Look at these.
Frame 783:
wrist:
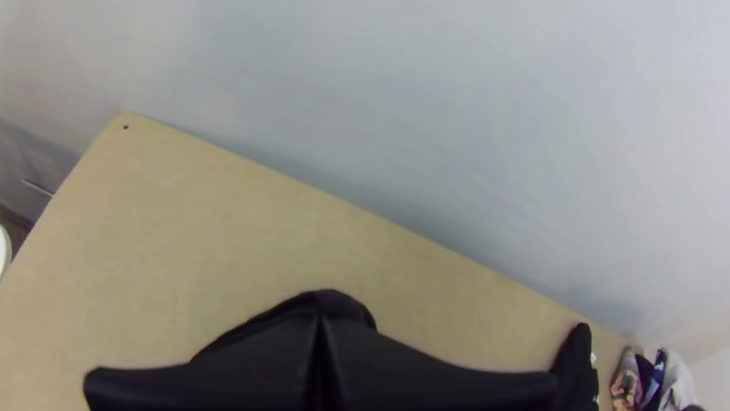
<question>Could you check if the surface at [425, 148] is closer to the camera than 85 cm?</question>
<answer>yep</answer>
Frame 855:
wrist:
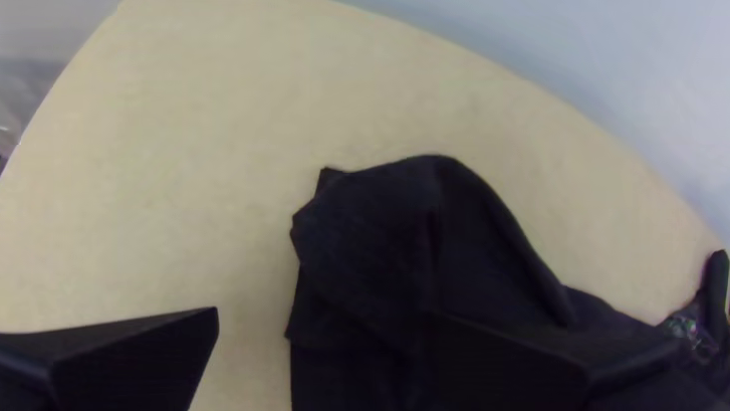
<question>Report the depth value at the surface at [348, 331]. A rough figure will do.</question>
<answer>15 cm</answer>
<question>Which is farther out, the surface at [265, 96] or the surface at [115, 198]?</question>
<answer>the surface at [265, 96]</answer>
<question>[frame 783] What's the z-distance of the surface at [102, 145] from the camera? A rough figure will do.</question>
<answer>33 cm</answer>
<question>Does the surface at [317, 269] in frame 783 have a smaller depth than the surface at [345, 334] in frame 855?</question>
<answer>nope</answer>
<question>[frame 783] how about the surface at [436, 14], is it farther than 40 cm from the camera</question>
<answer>nope</answer>
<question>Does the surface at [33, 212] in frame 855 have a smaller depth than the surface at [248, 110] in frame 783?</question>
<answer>yep</answer>
